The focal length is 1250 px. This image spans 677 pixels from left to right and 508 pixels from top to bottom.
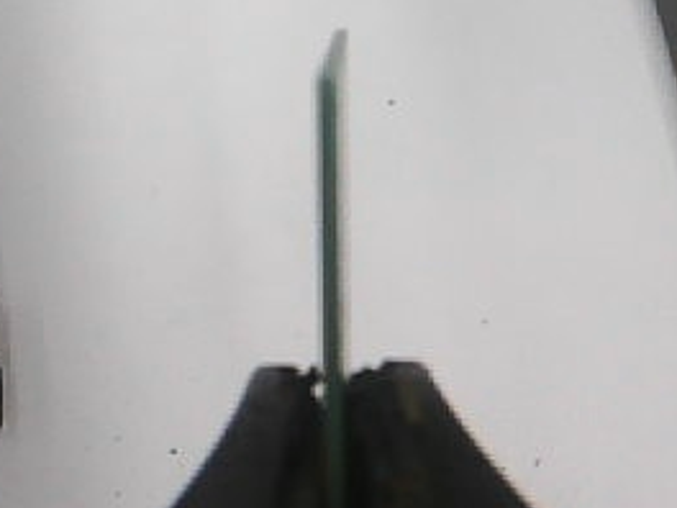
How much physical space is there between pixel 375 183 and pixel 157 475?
4.17 inches

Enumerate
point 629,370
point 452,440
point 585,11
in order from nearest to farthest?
1. point 452,440
2. point 629,370
3. point 585,11

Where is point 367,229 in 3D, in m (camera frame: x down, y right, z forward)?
(-0.007, 0.009, 0.373)

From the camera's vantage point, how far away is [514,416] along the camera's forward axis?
0.356 m

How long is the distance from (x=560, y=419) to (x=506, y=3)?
0.125 m

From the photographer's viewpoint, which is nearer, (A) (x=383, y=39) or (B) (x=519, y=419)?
(B) (x=519, y=419)

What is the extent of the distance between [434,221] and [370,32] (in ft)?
0.210

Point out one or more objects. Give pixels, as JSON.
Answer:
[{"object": "board", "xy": [329, 196]}]

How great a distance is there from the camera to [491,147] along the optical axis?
372 mm

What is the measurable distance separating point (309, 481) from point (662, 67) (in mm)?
295

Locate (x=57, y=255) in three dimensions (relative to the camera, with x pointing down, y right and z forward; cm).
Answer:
(0.0, -8.6, 38.5)

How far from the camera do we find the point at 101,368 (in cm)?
37.6

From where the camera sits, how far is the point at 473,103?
0.376m

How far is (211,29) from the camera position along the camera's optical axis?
0.394 m

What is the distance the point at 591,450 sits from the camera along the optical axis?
1.151ft

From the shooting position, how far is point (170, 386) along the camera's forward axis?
1.219 feet

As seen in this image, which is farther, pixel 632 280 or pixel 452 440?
pixel 632 280

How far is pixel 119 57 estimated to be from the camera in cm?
39.6
